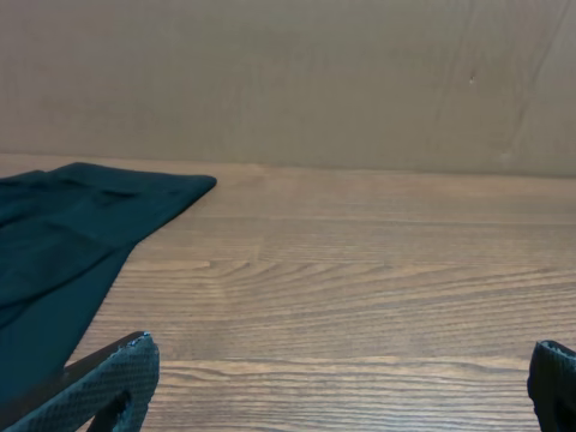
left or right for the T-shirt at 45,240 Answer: Horizontally, the T-shirt at 45,240 is offset from the gripper to the left.
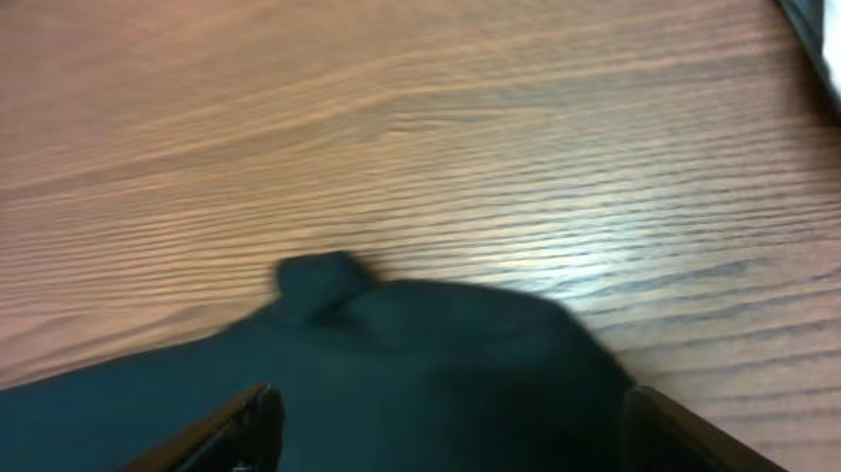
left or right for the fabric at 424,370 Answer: Horizontally, the fabric at 424,370 is offset from the gripper to the left.
